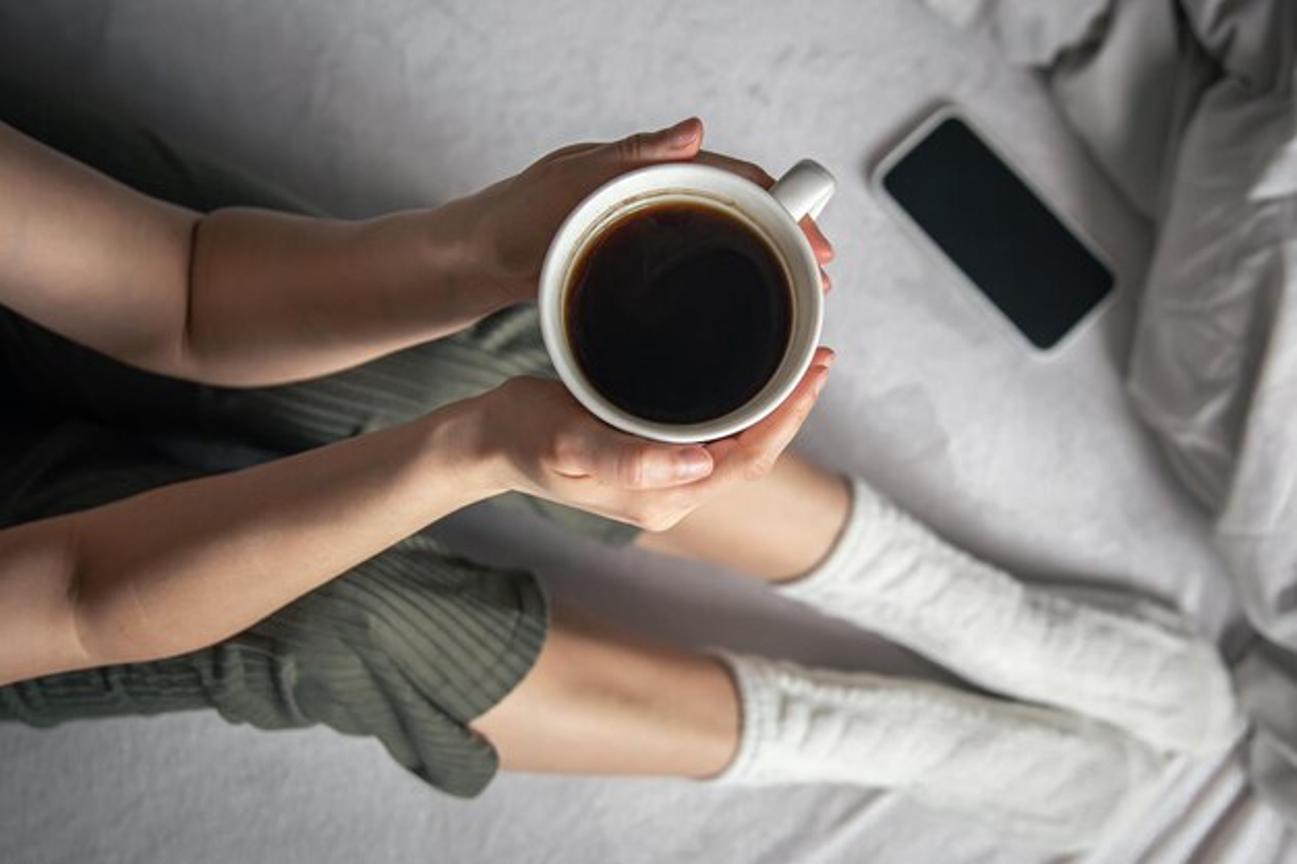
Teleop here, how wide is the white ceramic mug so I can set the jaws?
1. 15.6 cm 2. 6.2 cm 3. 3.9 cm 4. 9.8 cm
4.
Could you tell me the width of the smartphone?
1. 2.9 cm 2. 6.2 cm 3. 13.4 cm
2.
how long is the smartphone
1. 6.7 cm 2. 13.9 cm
2.
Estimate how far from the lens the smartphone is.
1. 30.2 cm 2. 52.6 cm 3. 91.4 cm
3.
